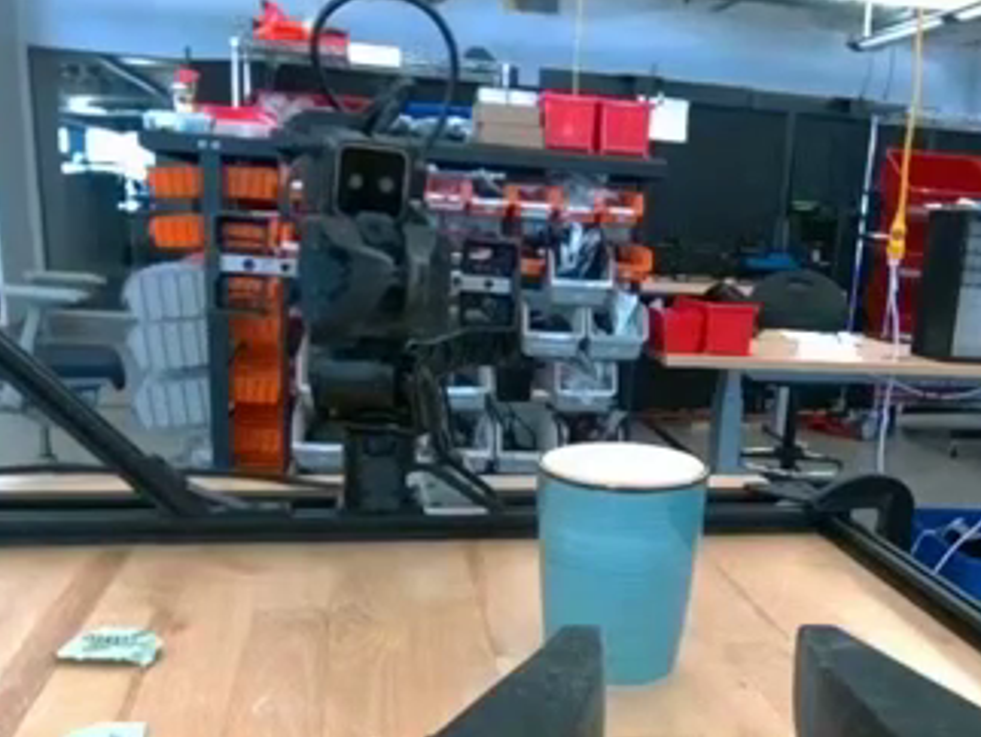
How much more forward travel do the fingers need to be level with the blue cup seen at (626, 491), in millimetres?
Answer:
371 mm
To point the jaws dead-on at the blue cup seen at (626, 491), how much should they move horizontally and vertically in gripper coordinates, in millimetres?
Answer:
3 mm right, 117 mm down
